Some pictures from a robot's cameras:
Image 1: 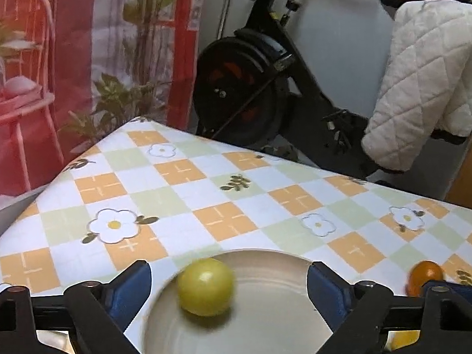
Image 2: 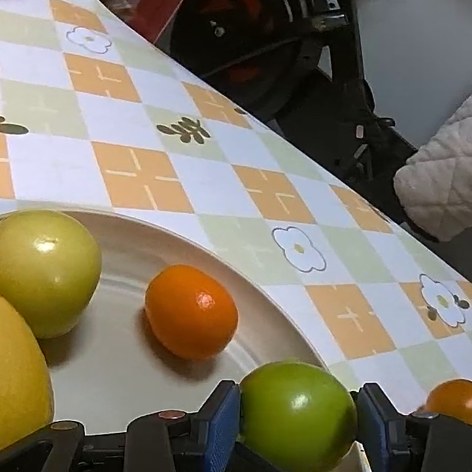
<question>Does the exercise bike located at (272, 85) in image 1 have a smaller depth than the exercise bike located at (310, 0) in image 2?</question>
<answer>nope</answer>
